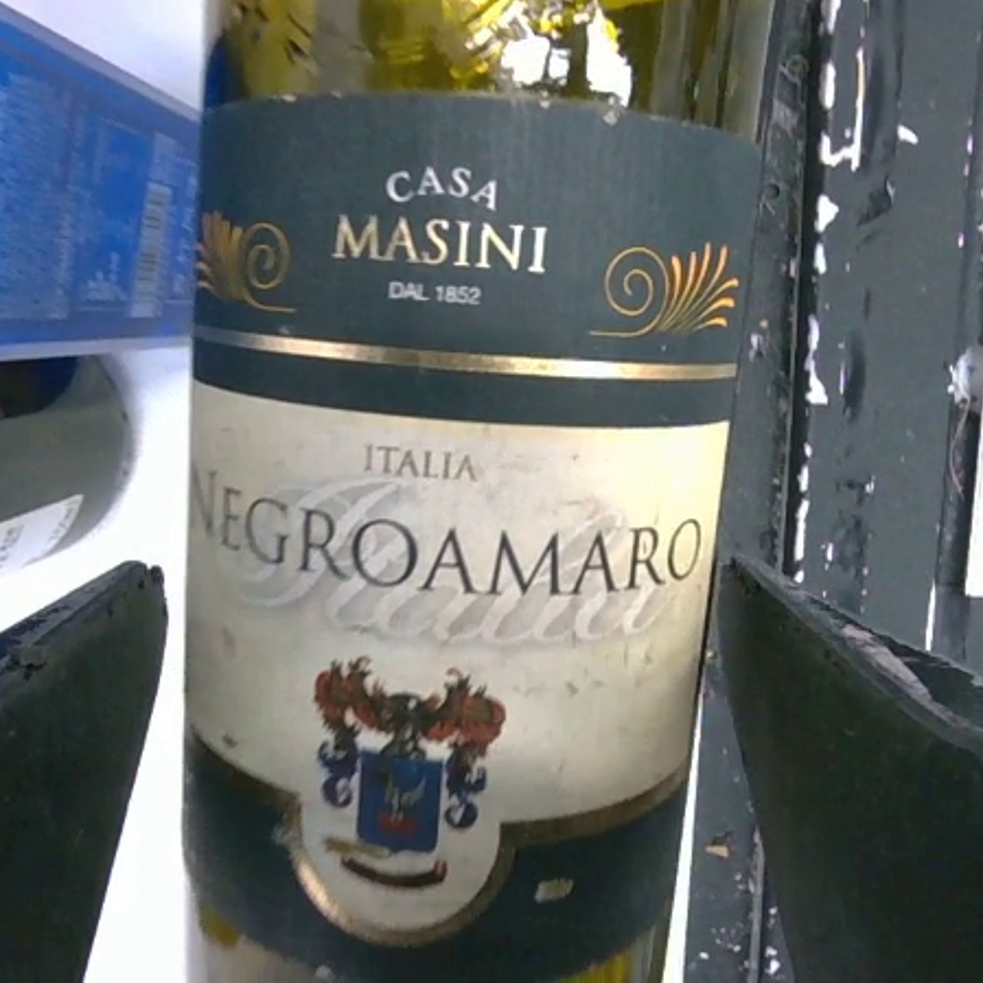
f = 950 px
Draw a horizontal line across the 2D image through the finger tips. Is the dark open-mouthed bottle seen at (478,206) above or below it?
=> above
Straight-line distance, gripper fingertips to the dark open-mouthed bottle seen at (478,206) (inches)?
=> 2.8 in
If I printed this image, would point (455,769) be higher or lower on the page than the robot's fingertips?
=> lower
